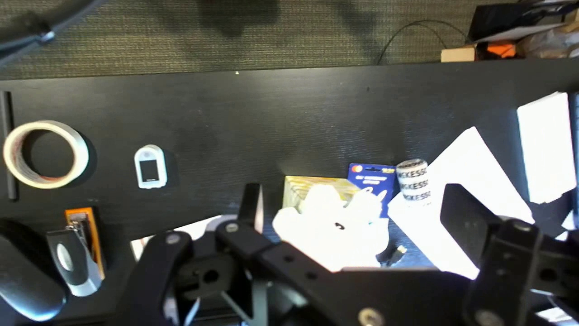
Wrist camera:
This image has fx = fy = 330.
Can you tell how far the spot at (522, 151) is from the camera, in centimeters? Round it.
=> 66 cm.
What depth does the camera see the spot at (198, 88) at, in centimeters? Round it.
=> 50 cm.
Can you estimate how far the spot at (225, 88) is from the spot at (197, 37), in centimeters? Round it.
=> 75 cm.
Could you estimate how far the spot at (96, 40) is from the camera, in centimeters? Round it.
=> 109 cm.
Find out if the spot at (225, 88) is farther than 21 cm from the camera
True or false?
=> True.
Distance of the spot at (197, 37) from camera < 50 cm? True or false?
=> False.
